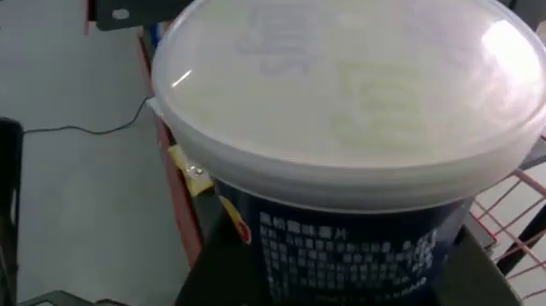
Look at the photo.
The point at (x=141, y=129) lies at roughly 1.46 m from the camera.
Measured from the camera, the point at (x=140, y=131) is 1.45 m away.
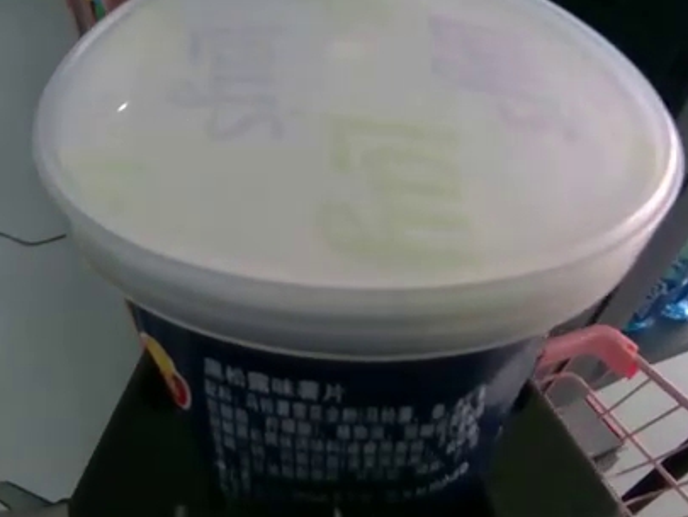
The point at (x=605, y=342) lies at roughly 0.50 m from the camera.
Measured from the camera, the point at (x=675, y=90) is 0.37 m away.
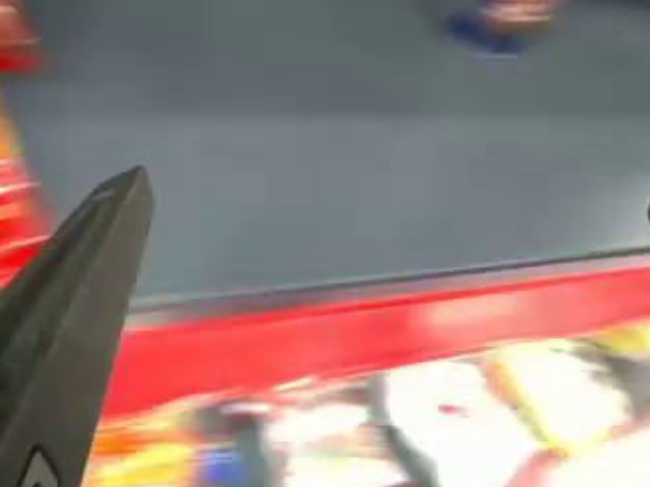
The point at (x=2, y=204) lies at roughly 0.23 m from the camera.
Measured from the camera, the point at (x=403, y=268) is 0.30 m away.
